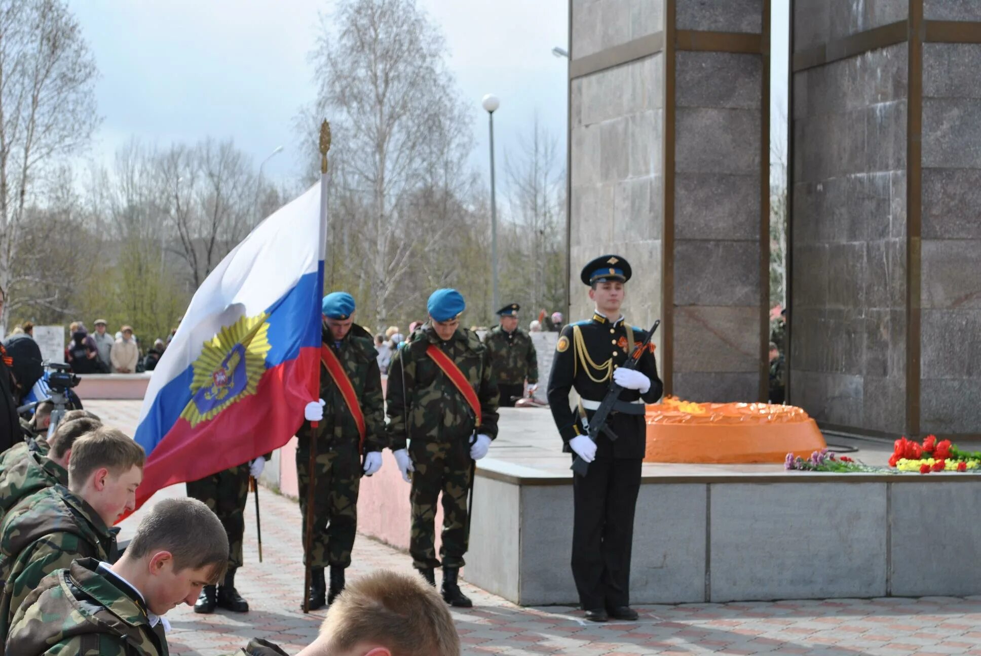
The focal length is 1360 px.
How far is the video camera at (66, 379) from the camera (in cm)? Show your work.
Edges: (47, 379), (80, 379)
Physical size ~ 25.7 cm
Apparent size = 80 - 47 = 33 px
Distance from the camera = focal length * physical size / apparent size = 1360 * 25.7 / 33 = 1059.2 cm
